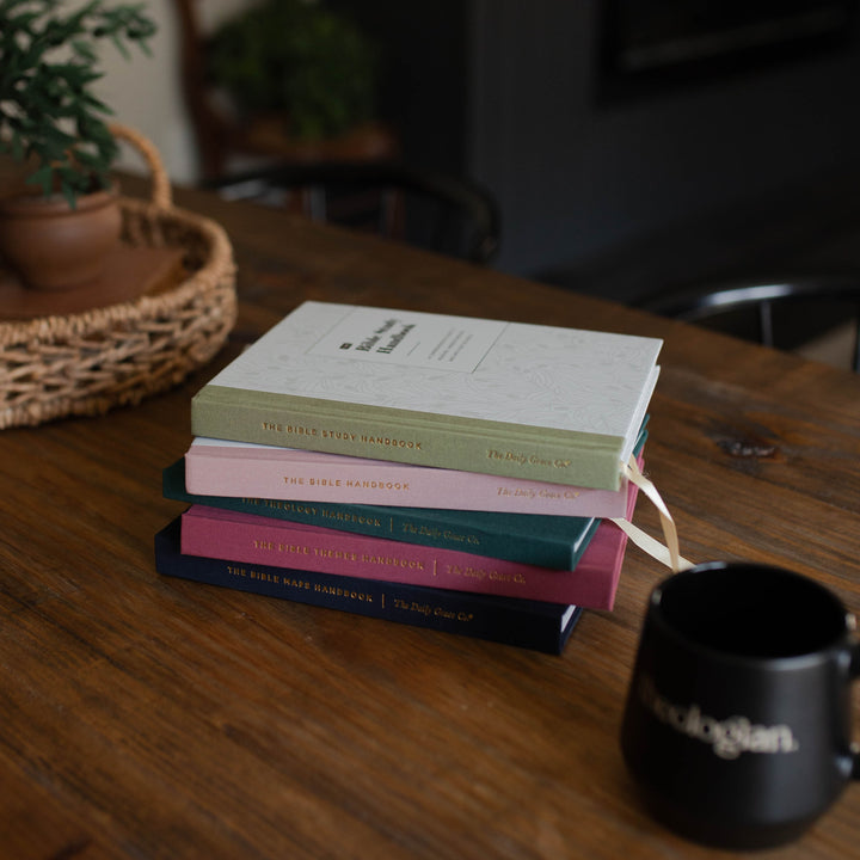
**Find the real distance, not the image one, between the pink book spine seen at <404, 558> and the stack of books seen at <417, 471>.
A. 7.0 cm B. 4.6 cm C. 3.1 cm**
B

**Between the pink book spine seen at <404, 558> and the black ceramic mug seen at <741, 704>, which is nearer the lens?
A. the black ceramic mug B. the pink book spine**
A

**I'd like to know the distance between the spot at <466, 479> and the linen book cover seen at <438, 392>.
A. 2.7 cm B. 1.4 cm C. 5.4 cm D. 0.7 cm**
C

